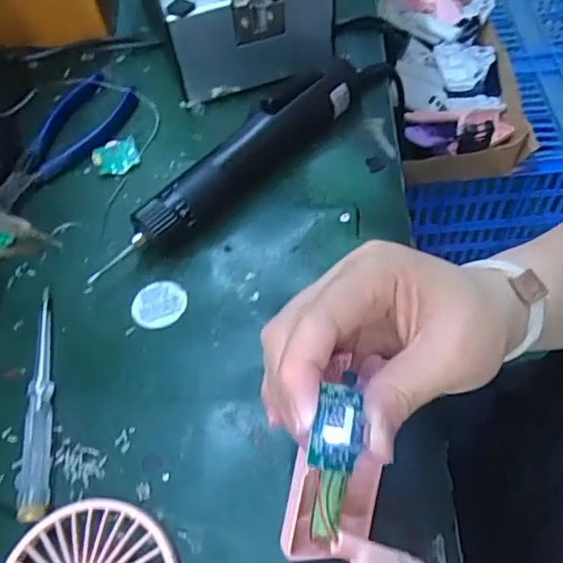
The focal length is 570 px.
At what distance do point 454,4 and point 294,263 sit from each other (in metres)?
0.790

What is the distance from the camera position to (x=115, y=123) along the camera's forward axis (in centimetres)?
43.7

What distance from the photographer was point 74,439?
32.1cm

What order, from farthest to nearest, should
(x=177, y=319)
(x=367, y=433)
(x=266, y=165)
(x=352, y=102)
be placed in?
(x=352, y=102), (x=266, y=165), (x=177, y=319), (x=367, y=433)

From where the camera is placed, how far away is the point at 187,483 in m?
0.304

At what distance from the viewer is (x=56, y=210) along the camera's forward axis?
0.405 m

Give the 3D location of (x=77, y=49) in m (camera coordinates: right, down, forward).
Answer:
(-0.169, -0.193, 0.470)

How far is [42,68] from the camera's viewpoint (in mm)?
478

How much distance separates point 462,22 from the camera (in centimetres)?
91.4

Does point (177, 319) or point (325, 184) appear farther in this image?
point (325, 184)

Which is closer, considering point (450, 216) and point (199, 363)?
point (199, 363)

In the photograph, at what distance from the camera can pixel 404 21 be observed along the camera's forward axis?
2.974ft

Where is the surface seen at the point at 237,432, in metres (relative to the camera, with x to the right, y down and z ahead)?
(-0.024, 0.084, 0.319)

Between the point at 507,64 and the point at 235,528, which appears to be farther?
the point at 507,64

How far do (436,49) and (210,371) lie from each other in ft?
2.441

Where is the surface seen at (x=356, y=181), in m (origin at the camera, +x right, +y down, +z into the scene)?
(0.054, -0.072, 0.405)

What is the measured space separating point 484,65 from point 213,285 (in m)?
0.700

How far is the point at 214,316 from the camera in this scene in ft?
1.154

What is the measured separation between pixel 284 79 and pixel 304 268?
17.6 centimetres

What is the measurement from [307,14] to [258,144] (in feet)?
0.367

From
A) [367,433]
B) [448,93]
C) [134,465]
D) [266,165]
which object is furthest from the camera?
[448,93]

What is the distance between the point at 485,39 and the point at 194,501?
2.851 ft

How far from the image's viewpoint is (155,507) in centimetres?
29.8
